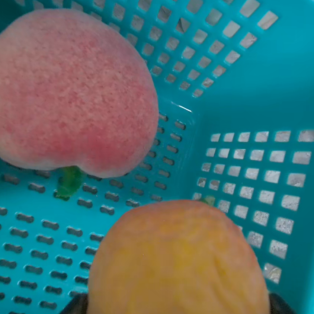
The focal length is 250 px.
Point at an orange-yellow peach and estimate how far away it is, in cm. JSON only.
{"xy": [177, 305], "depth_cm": 7.1}
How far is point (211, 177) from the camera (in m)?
0.168
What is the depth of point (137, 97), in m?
0.108
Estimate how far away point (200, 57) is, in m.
0.144
